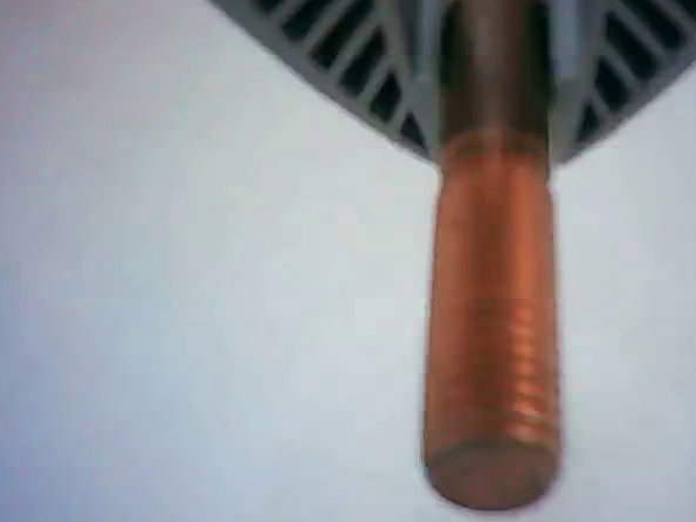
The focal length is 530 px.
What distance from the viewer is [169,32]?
15.4cm

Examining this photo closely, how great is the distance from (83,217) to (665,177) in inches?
7.67

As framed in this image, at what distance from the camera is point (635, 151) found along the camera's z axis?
16.3 cm

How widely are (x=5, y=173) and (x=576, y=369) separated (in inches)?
8.69

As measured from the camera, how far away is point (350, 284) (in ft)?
0.645

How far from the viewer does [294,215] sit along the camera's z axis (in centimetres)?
18.3

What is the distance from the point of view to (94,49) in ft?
0.519

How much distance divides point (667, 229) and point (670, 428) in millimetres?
96

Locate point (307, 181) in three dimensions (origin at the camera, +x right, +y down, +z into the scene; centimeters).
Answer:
(-1.4, -2.6, 17.6)

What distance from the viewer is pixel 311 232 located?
186 millimetres

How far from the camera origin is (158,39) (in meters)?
0.155

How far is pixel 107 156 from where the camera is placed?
6.97 inches

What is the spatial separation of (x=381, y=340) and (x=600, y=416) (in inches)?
3.81

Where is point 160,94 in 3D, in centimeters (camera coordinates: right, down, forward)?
(-5.8, -5.2, 16.4)
